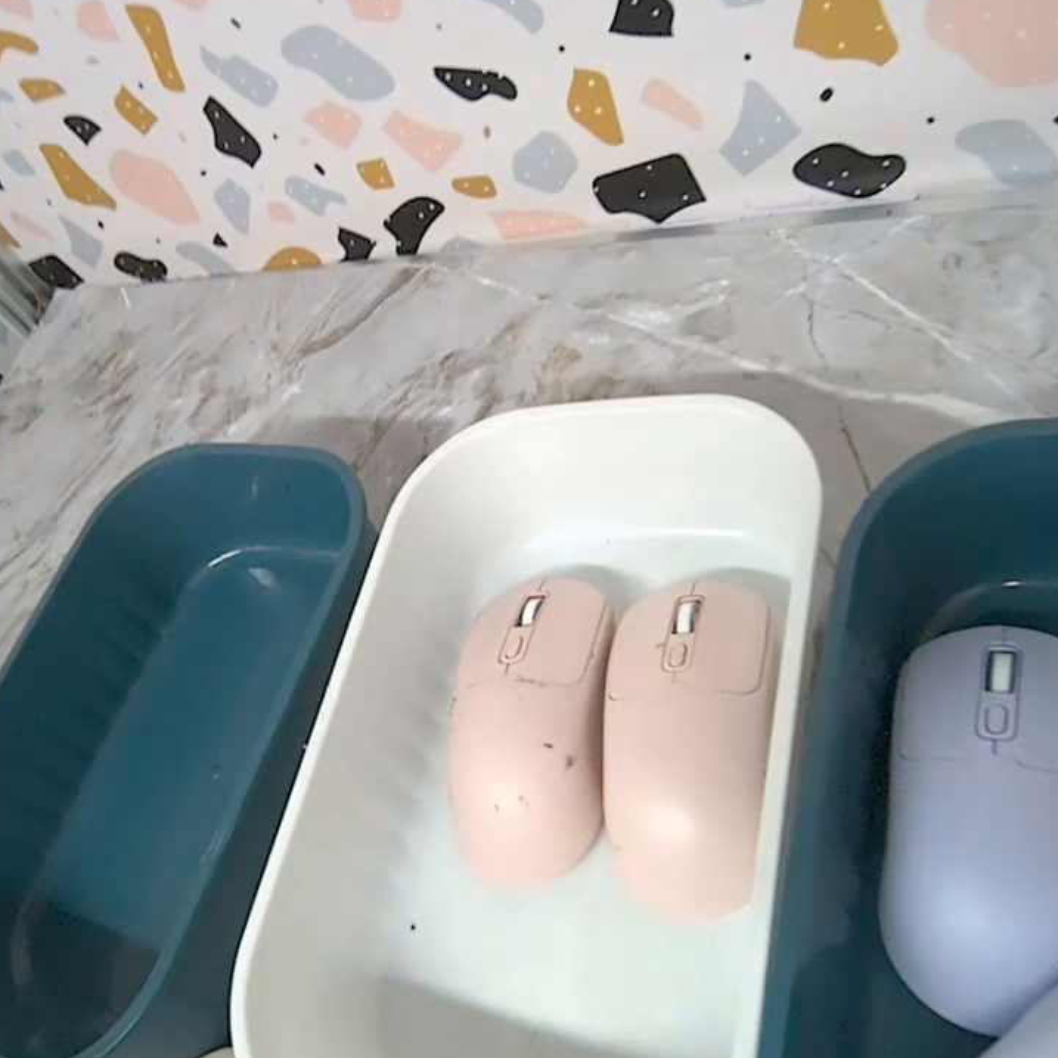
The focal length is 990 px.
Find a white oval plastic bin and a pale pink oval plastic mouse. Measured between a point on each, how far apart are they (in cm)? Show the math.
White oval plastic bin: pixel (492, 1046), depth ≈ 32.9 cm
Pale pink oval plastic mouse: pixel (521, 720), depth ≈ 34.4 cm
Gap across the image ≈ 9.9 cm
Depth gap = 34.4 - 32.9 = 1.5 cm
Straight-line distance = sqrt(gap across the image^2 + depth gap^2) = sqrt(9.9^2 + 1.5^2) = 10.0 cm
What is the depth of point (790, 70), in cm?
43.6
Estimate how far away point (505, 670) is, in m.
0.36
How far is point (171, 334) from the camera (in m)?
0.66
